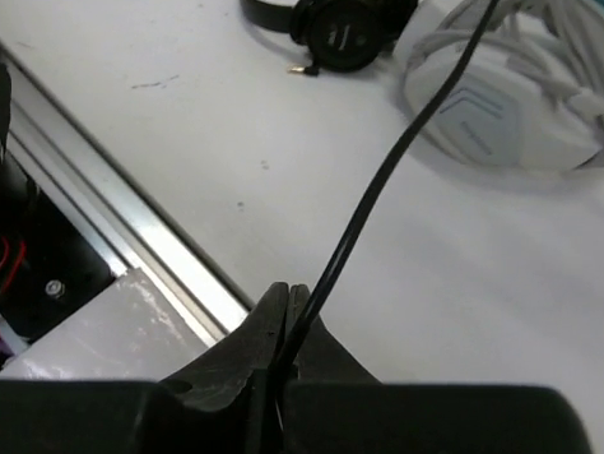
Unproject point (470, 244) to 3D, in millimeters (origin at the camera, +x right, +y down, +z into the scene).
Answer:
(129, 13, 380)

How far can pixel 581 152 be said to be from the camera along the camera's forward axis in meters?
0.366

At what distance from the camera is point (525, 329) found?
0.351 metres

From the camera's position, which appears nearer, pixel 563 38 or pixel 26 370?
pixel 26 370

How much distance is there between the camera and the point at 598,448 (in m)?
0.317

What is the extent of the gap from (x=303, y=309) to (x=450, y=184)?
0.312m

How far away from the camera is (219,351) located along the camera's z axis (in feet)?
0.306

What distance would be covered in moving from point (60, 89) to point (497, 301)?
1.264 feet

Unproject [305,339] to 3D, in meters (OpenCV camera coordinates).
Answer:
(0.001, 0.022, 0.099)

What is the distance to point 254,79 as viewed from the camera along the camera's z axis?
43.7 centimetres

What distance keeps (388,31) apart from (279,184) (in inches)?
6.73

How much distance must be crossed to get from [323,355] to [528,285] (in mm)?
323

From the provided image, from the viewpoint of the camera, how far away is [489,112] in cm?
34.9

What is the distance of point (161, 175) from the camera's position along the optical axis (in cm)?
38.6

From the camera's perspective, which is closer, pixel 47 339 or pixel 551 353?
pixel 47 339

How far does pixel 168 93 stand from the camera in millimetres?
423

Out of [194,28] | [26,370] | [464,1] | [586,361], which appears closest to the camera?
[26,370]

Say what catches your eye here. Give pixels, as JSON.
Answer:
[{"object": "thin black cable", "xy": [393, 160]}]
